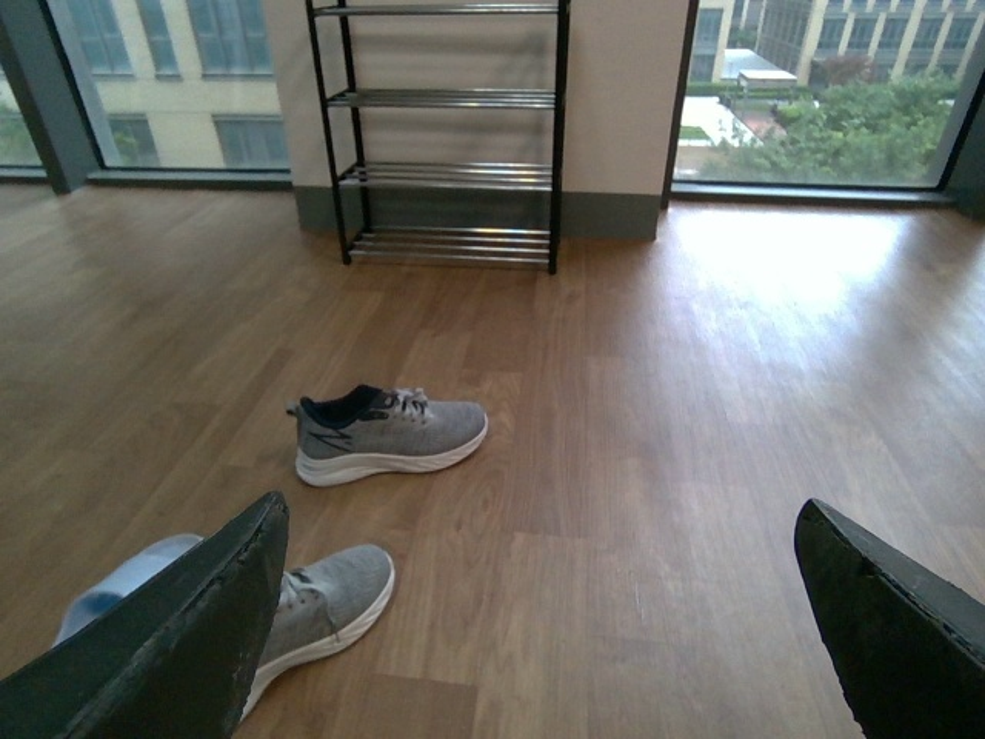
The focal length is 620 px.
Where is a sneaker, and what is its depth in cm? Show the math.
Pixel: (367, 431)
Opposite edges: (297, 442), (486, 415)
Size in the image = √((486 − 297)² + (442 − 415)²) = 191 px
True size ≈ 26.5 cm
Distance from the camera = focal length × true size / size in the image = 620 × 26.5 / 191 = 86.0 cm
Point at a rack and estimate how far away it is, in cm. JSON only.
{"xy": [371, 231], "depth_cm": 165.7}
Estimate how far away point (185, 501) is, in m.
0.816
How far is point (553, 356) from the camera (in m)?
1.134
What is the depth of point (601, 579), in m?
0.703
